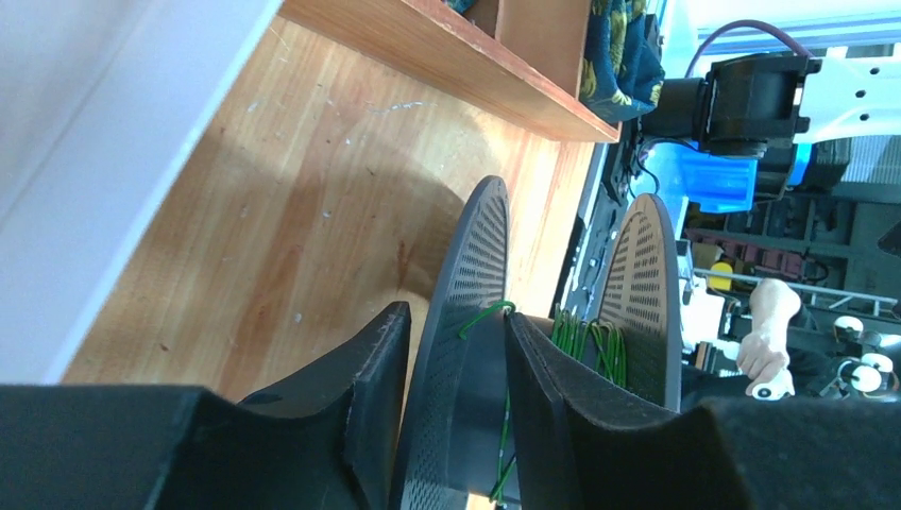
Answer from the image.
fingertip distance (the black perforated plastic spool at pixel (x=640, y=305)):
3.0 inches
